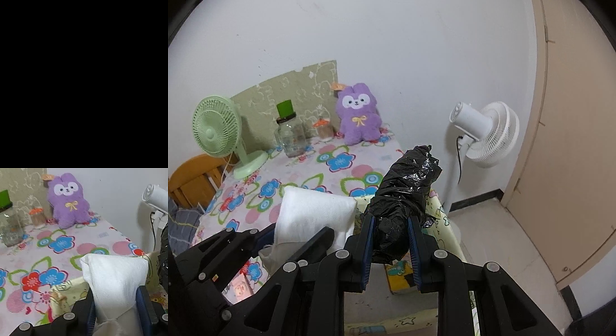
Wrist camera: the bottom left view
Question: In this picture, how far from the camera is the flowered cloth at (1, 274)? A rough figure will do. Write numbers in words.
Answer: thirty-eight centimetres

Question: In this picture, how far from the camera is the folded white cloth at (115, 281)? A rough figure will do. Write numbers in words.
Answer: ten centimetres

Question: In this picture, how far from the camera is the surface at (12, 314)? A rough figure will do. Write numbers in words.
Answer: twenty-seven centimetres

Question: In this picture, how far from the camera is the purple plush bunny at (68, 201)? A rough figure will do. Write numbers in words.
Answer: fifty centimetres

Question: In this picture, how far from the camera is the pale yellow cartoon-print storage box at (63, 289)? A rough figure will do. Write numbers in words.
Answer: eighteen centimetres

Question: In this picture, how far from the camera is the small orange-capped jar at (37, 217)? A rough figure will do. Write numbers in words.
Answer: fifty-four centimetres

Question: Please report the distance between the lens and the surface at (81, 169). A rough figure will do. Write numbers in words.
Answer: fifty-seven centimetres

